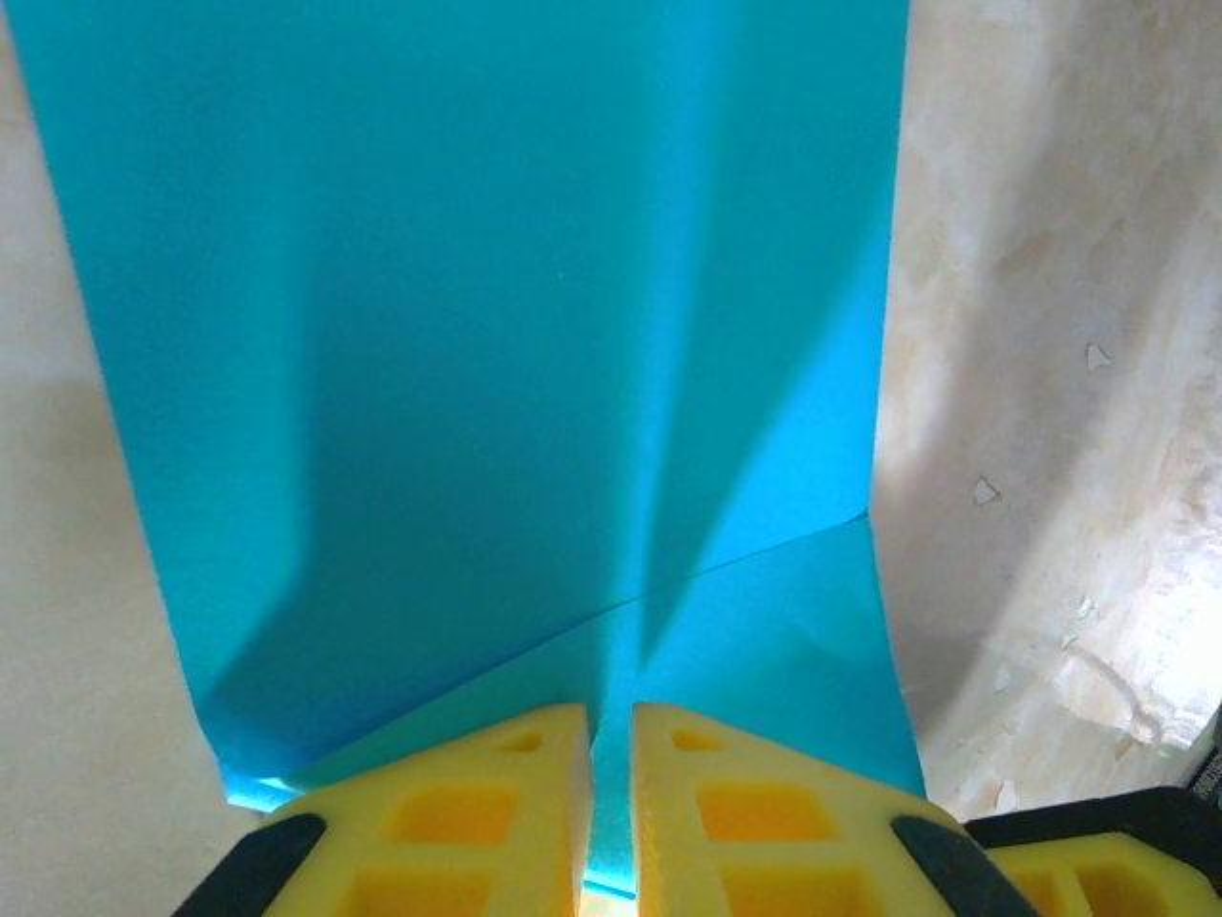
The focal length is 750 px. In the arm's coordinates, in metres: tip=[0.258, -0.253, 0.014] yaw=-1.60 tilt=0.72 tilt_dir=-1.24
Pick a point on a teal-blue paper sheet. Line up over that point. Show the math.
Teal-blue paper sheet: at (485, 297)
Spot straight below the gripper: (597, 734)
Error right in the picture ≈ -0.016 m
Error up in the picture ≈ 0.054 m
Picture right, in the arm's axes = (cos(yaw), sin(yaw)) = (cos(-1.60), sin(-1.60)) = (-0.029, -1.000)
Picture up, in the arm's axes = (-sin(yaw), cos(yaw)) = (1.000, -0.029)
Move = error right × picture right + error up × picture up = -0.016 × (-0.029, -1.000) + 0.054 × (1.000, -0.029) = (0.054, 0.014) m
New position = tip + move = (0.258, -0.253) + (0.054, 0.014) = (0.312, -0.239) m
Length of the move = √(0.054² + 0.014²) = 0.056 m
Lined up already (within 0.02 m)? 0.056 ≥ 0.02, so no
